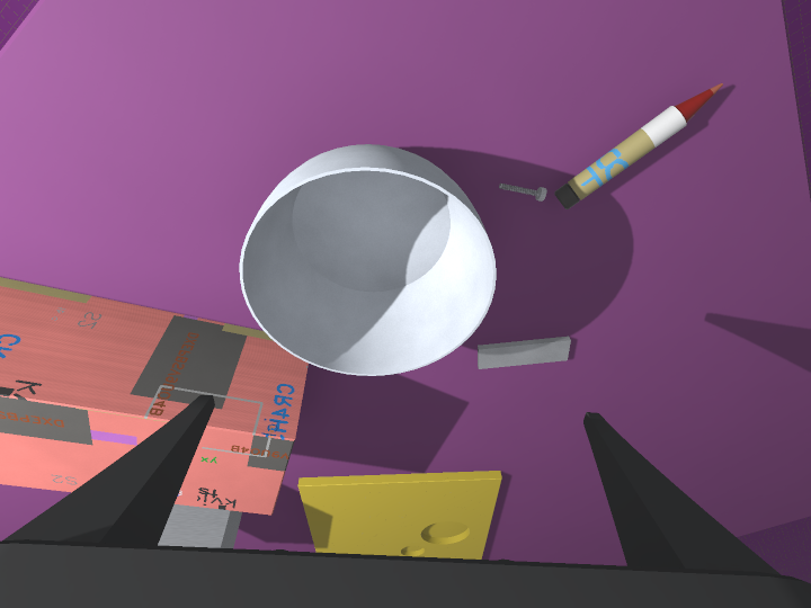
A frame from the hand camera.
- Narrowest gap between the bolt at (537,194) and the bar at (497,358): 11.0 centimeters
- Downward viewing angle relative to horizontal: 51 deg
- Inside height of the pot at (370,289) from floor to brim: 5.7 centimeters
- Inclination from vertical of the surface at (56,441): 90 deg
